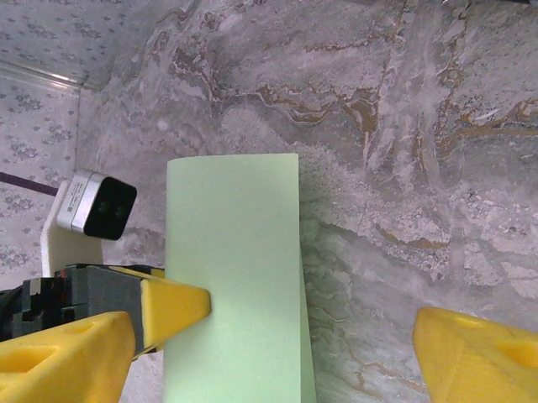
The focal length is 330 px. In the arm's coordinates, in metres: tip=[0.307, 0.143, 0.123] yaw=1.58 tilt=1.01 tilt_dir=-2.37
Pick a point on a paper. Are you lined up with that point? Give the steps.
Paper: at (232, 205)
Where the gripper would land if it went straight down: (431, 299)
Error right in the image ~ -0.088 m
Error up in the image ~ 0.056 m
Image right, in the arm's axes = (cos(yaw), sin(yaw)) = (cos(1.58), sin(1.58)) = (-0.009, 1.000)
Image up, in the arm's axes = (-sin(yaw), cos(yaw)) = (-1.000, -0.009)
Move = error right * image right + error up * image up = -0.088 * (-0.009, 1.000) + 0.056 * (-1.000, -0.009) = (-0.055, -0.089) m
New position = tip + move = (0.307, 0.143) + (-0.055, -0.089) = (0.252, 0.054) m
Distance to move = sqrt((-0.055)**2 + (-0.089)**2) = 0.105 m
Lined up (within 0.02 m)? 0.105 >= 0.02, so no
